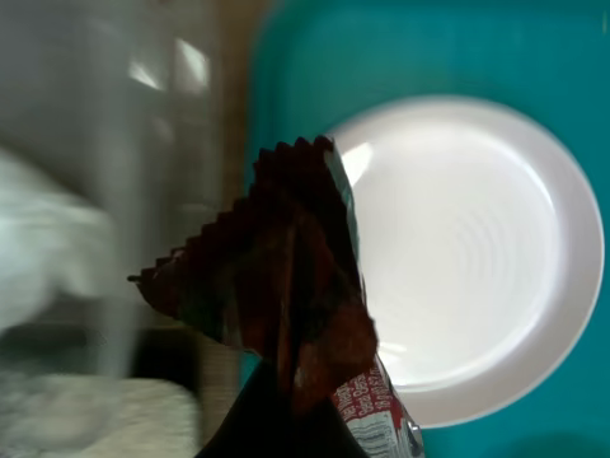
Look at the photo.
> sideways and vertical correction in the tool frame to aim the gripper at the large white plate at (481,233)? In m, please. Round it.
In the gripper's own frame, pointing the fingers straight at the large white plate at (481,233) calls for a shift of 0.11 m right and 0.03 m down.
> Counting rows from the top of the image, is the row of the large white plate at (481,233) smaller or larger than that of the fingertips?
The row number is smaller for the large white plate at (481,233).
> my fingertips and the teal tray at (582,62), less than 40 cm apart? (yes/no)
yes
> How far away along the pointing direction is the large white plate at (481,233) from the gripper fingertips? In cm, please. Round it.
The large white plate at (481,233): 14 cm.
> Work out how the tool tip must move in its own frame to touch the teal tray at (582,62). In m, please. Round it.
The TCP reaches the teal tray at (582,62) after a tool-frame translation of 0.16 m right, 0.06 m up and 0.16 m forward.
